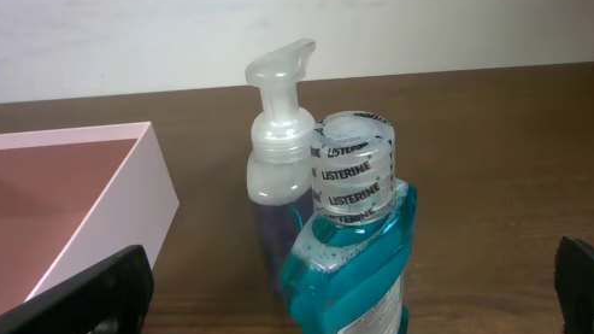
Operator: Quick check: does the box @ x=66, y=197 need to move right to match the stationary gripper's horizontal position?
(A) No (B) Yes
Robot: B
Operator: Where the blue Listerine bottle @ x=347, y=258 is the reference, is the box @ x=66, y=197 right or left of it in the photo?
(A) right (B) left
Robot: B
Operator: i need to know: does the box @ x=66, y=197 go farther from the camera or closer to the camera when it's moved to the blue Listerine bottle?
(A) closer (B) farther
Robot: A
